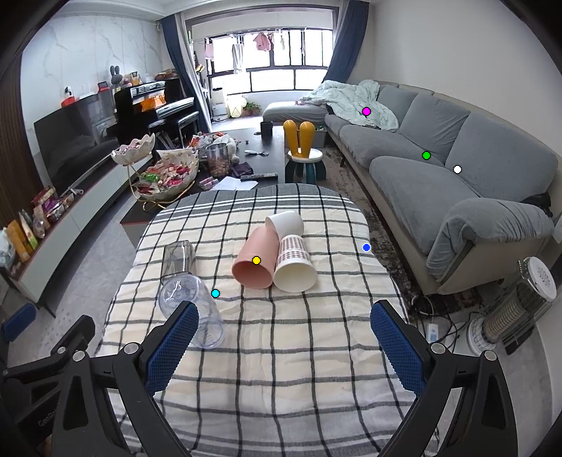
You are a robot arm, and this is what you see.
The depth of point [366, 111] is 1700 mm.
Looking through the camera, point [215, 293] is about 378 mm away.
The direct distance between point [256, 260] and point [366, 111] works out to 2046 mm.
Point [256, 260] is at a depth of 343 mm.
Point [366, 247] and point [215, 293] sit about 324 mm from each other.
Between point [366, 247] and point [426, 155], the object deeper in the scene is point [426, 155].
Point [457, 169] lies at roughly 968 mm from the camera.
